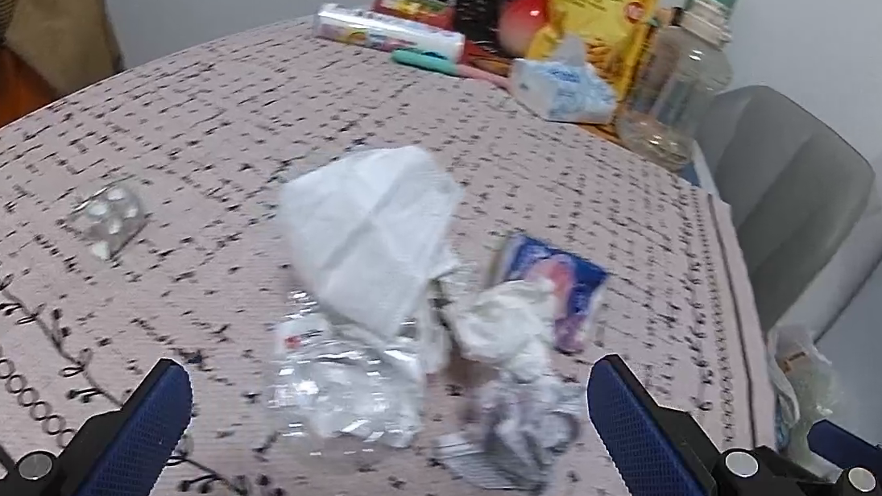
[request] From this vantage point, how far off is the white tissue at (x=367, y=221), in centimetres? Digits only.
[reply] 21.4
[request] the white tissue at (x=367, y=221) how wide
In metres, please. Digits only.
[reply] 0.085
